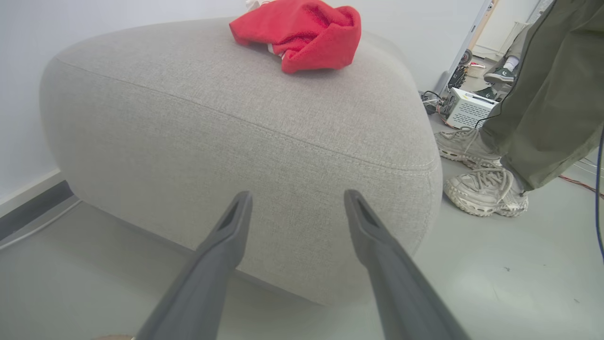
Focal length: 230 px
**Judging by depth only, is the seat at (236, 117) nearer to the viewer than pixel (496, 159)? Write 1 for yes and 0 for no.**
1

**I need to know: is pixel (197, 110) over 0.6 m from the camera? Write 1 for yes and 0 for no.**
0

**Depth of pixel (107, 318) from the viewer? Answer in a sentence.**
Along the camera's viewing axis, pixel (107, 318) is 35 cm out.

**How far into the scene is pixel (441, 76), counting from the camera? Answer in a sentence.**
In camera coordinates, pixel (441, 76) has a depth of 136 cm.

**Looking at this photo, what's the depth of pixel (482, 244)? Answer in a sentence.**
Pixel (482, 244) sits 62 cm from the camera.

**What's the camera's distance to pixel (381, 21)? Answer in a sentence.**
The camera sees pixel (381, 21) at a depth of 126 cm.

